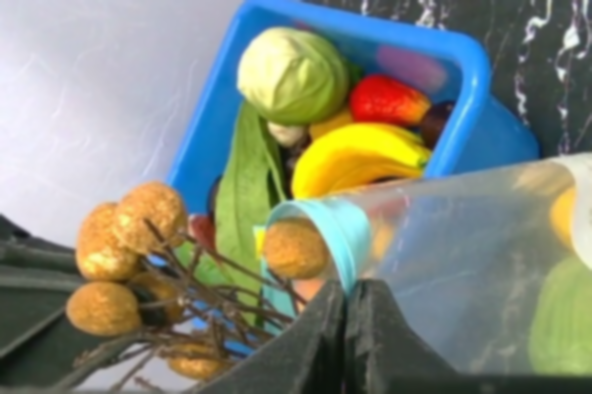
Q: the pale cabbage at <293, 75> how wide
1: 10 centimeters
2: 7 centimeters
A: 1: 10 centimeters
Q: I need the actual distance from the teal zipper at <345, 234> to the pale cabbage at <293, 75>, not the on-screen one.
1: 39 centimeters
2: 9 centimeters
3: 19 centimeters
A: 1: 39 centimeters
